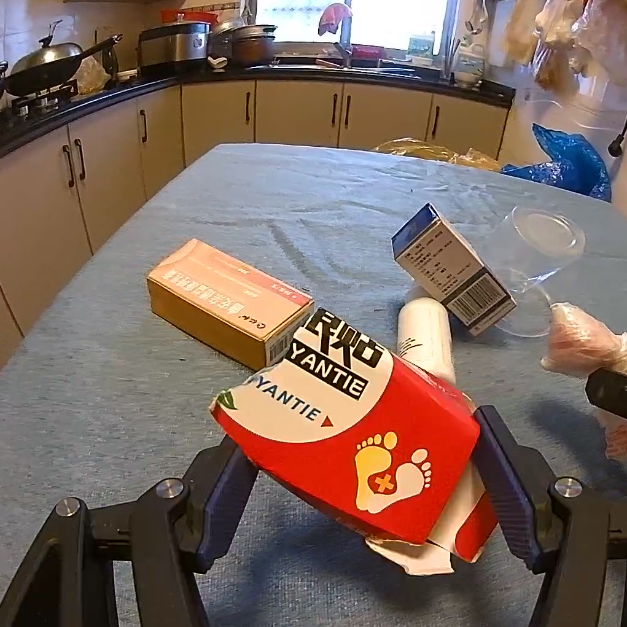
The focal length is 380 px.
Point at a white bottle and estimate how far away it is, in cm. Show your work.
Position in the image: (427, 335)
Opposite edges: (396, 345), (451, 339)
Size in pixels = sqrt((451 - 396)**2 + (345 - 339)**2) = 55 px
Actual size ~ 2.9 cm
Distance from the camera = focal length * actual size / size in pixels = 380 * 2.9 / 55 = 20.0 cm
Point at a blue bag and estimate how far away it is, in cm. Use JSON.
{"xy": [567, 157], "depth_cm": 81.1}
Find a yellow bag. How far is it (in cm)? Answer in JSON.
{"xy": [433, 151], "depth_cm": 96.3}
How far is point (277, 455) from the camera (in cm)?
9.6
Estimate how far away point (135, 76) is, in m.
1.187
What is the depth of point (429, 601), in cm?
11.1
